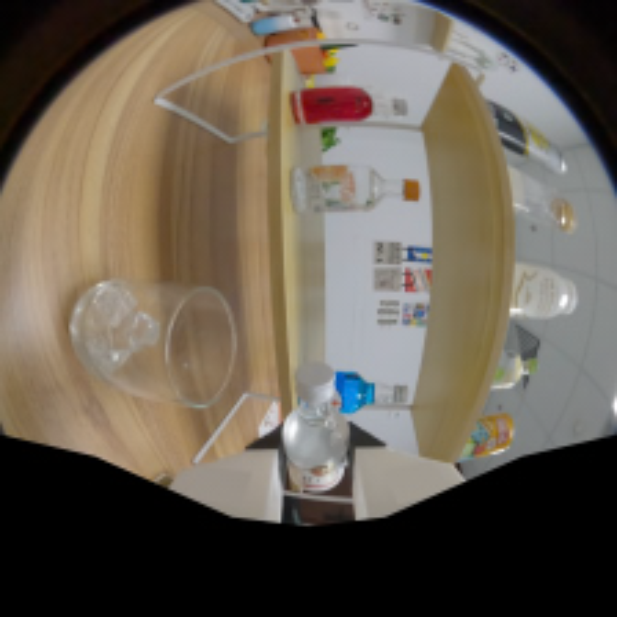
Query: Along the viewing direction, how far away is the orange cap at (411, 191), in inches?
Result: 6.0 in
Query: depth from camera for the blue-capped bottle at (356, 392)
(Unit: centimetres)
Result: 19.6 cm
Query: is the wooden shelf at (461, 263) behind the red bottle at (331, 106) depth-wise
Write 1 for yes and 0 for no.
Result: 1
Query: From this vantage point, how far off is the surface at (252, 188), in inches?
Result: 17.1 in
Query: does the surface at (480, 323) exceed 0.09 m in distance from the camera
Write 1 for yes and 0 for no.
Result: 1
